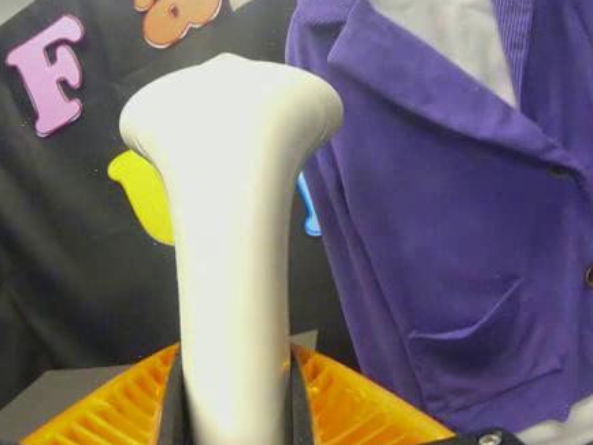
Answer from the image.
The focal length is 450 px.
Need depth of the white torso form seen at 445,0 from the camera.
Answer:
It's 0.336 meters away.
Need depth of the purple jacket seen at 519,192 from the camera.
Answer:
It's 0.360 meters away.
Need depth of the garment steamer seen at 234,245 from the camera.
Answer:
It's 0.131 meters away.
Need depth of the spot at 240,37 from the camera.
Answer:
It's 0.919 meters away.
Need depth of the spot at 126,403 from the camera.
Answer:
It's 0.103 meters away.
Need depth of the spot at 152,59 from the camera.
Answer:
It's 0.947 meters away.
